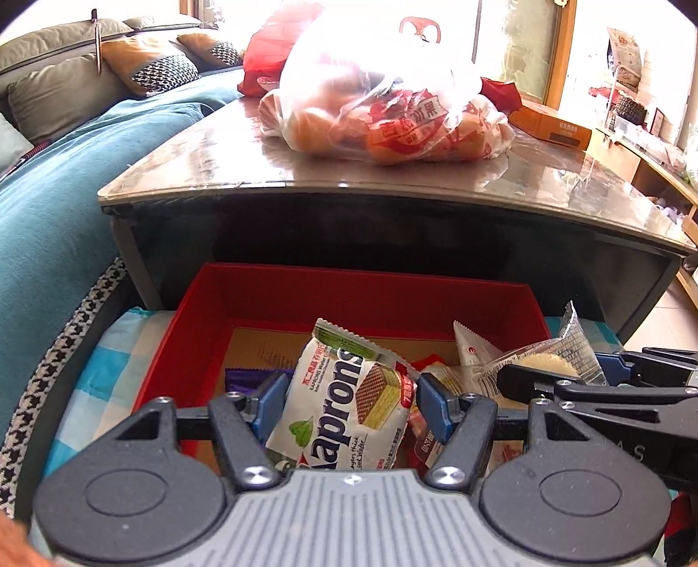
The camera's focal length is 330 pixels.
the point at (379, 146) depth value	0.214 metres
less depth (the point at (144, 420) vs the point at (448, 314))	the point at (144, 420)
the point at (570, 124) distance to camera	0.402 metres
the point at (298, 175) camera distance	0.218 metres
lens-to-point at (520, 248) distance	0.247 metres
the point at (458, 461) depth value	0.061 metres
